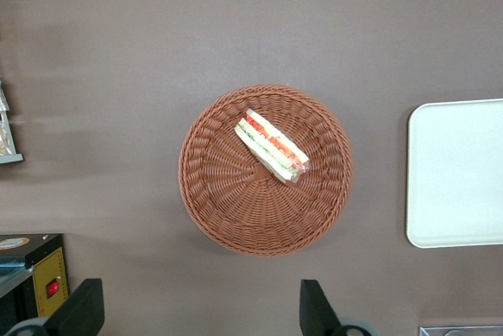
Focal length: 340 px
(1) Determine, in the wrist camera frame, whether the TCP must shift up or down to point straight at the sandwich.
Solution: up
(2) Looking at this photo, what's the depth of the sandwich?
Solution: 52.2 cm
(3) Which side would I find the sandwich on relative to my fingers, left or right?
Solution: right
